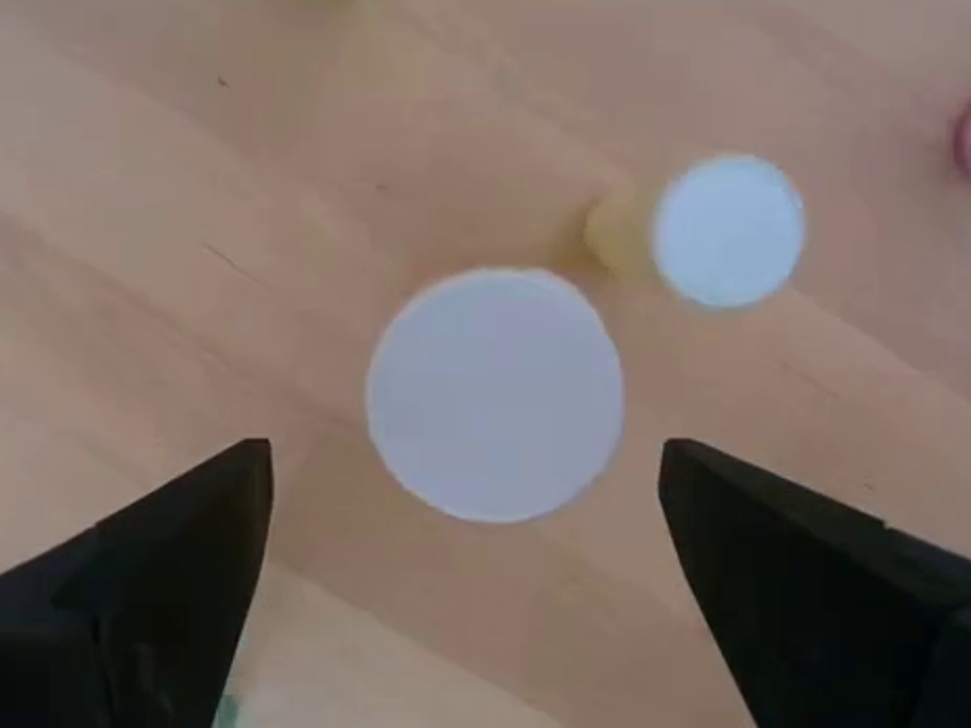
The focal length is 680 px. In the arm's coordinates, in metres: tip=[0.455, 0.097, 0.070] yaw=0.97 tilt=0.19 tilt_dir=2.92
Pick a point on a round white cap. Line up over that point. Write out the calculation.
Round white cap: pixel (498, 395)
Spot straight below the gripper: (477, 445)
Error right in the image ~ 0.004 m
Error up in the image ~ 0.009 m
Image right, in the arm's axes = (cos(yaw), sin(yaw)) = (cos(0.97), sin(0.97)) = (0.565, 0.825)
Image up, in the arm's axes = (-sin(yaw), cos(yaw)) = (-0.825, 0.565)
Move = error right * image right + error up * image up = 0.004 * (0.565, 0.825) + 0.009 * (-0.825, 0.565) = (-0.005, 0.008) m
Target = tip + move = (0.455, 0.097) + (-0.005, 0.008) = (0.450, 0.105) m
Distance to move = sqrt((-0.005)**2 + 0.008**2) = 0.009 m
Lined up before moving (within 0.02 m)? 0.009 < 0.02, so yes
